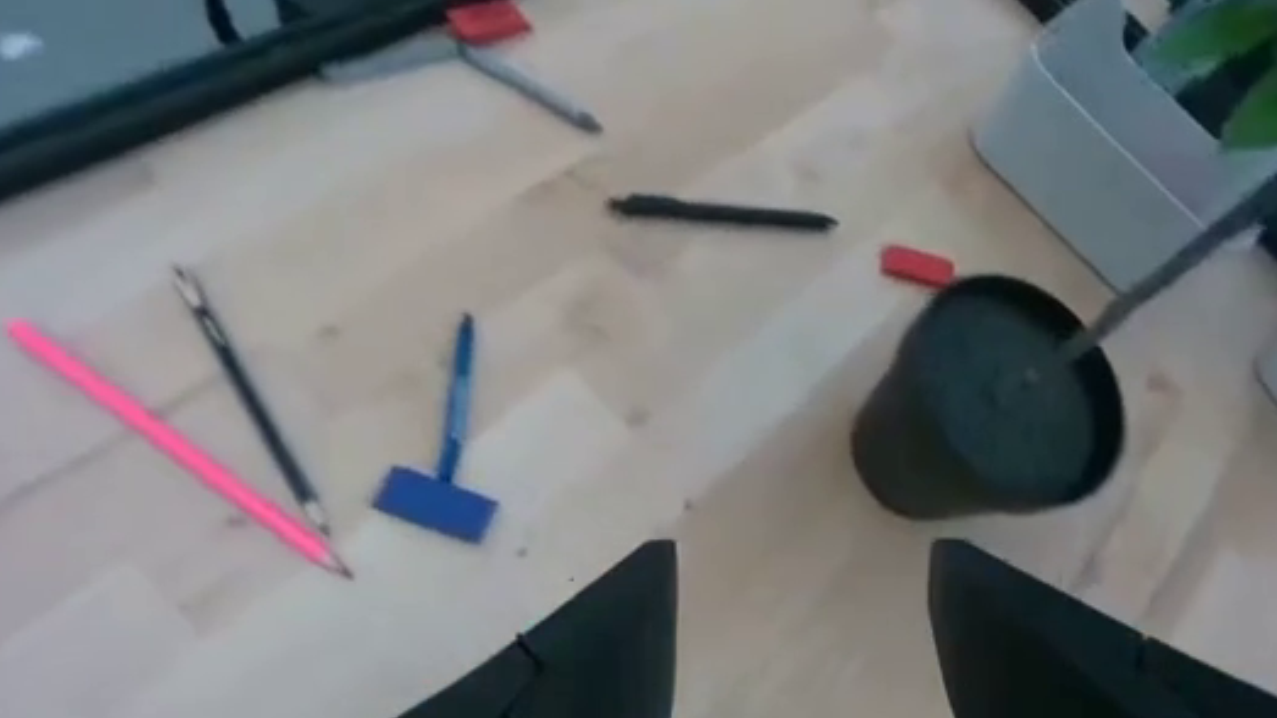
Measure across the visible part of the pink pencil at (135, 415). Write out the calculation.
Actual size ≈ 17.3 cm
Opposite edges: (9, 322), (350, 575)
Apparent size = √((350 − 9)² + (575 − 322)²) = 425 px
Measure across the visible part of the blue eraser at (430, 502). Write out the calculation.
Actual size ≈ 5.0 cm
Opposite edges: (381, 485), (489, 524)
Apparent size = √((489 − 381)² + (524 − 485)²) = 115 px
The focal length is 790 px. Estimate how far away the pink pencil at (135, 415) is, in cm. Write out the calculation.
Distance = focal length × actual size / apparent size = 790 × 17.3 / 425 = 32.2 cm
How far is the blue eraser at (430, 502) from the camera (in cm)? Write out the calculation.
Distance = focal length × actual size / apparent size = 790 × 5.0 / 115 = 34.3 cm
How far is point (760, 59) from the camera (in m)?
0.537
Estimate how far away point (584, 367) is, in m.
0.410
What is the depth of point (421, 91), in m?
0.435
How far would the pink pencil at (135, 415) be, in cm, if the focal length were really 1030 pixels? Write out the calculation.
Distance = focal length × actual size / apparent size = 1030 × 17.3 / 425 = 41.9 cm
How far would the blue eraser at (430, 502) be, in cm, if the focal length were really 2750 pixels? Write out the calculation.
Distance = focal length × actual size / apparent size = 2750 × 5.0 / 115 = 119.6 cm
